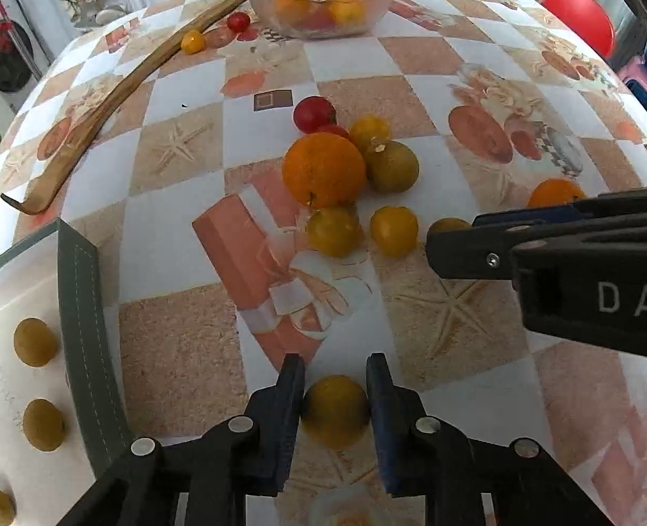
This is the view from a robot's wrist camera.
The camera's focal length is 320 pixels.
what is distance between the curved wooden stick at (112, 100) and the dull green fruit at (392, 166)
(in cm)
~23.5 centimetres.

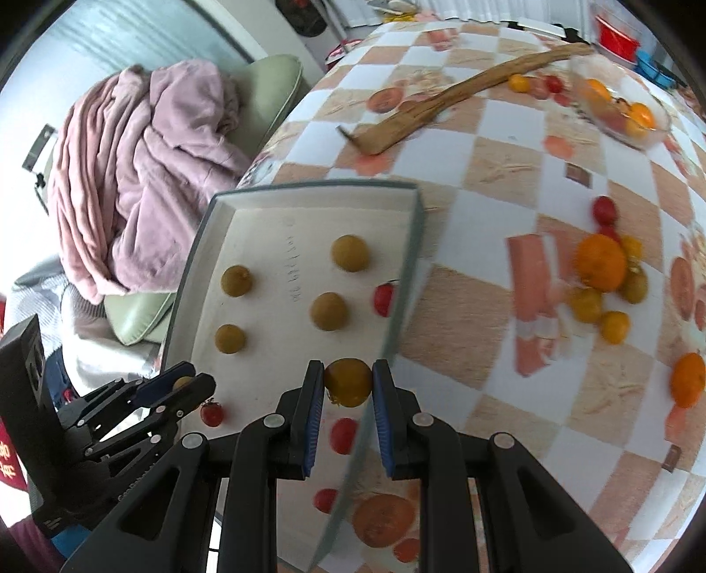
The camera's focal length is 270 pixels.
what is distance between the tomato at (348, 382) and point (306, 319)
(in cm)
~9.5 centimetres.

